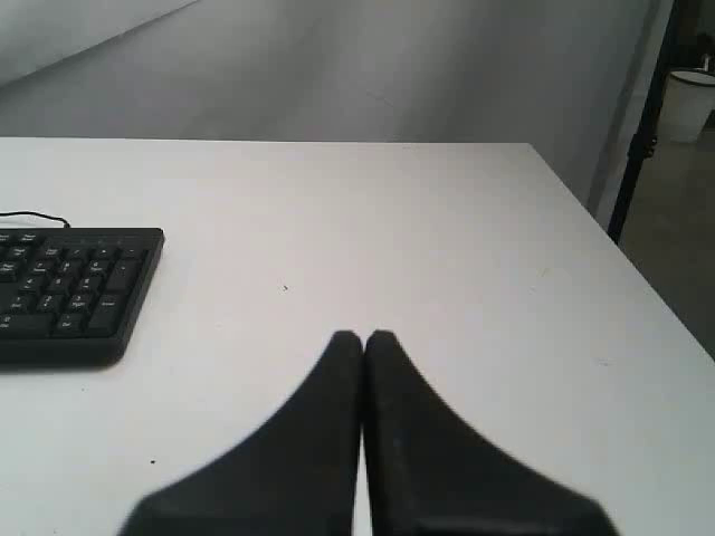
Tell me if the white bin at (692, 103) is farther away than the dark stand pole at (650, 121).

yes

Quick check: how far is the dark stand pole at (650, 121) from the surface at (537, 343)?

Best guess: 0.643 m.

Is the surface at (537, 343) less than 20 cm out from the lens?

no

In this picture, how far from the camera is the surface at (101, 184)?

Roughly 0.545 m from the viewpoint.

